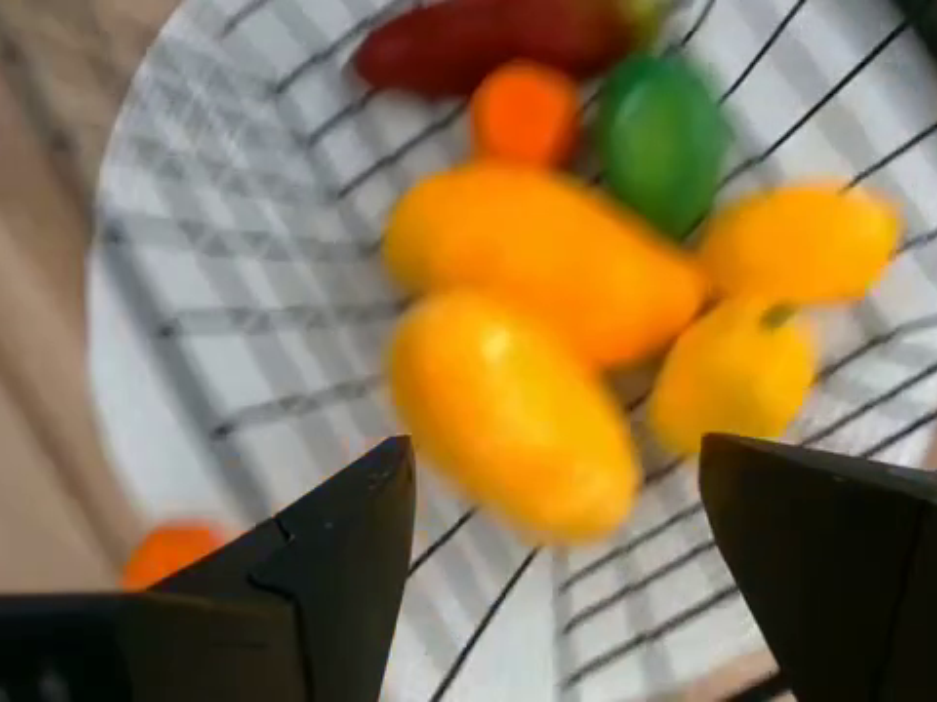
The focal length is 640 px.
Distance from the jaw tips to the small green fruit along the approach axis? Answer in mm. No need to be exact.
129 mm
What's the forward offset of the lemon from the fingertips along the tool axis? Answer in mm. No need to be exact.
85 mm
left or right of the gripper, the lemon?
Right
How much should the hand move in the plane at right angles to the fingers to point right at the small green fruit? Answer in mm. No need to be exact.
Right 44 mm, then up 50 mm
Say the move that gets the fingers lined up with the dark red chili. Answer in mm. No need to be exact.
Left 15 mm, then up 83 mm
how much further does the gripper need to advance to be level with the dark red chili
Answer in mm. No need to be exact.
171 mm
